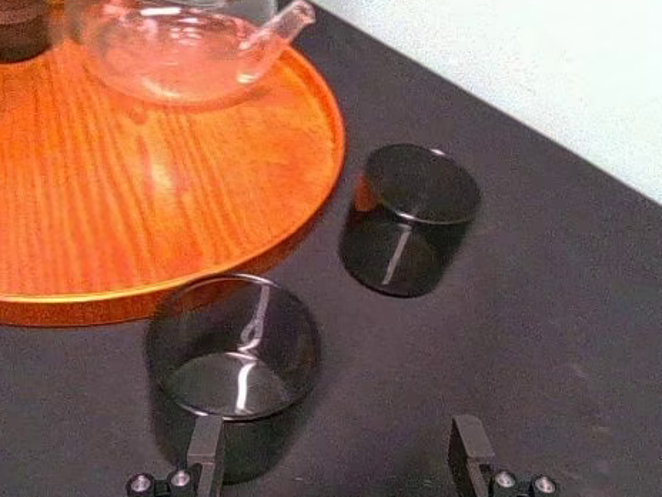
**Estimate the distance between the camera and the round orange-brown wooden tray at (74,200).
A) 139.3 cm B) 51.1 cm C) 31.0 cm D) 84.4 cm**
C)

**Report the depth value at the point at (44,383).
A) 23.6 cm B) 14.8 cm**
A)

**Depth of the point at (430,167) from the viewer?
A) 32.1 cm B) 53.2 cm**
A)

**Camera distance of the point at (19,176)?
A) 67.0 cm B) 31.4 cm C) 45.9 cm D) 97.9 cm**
B)

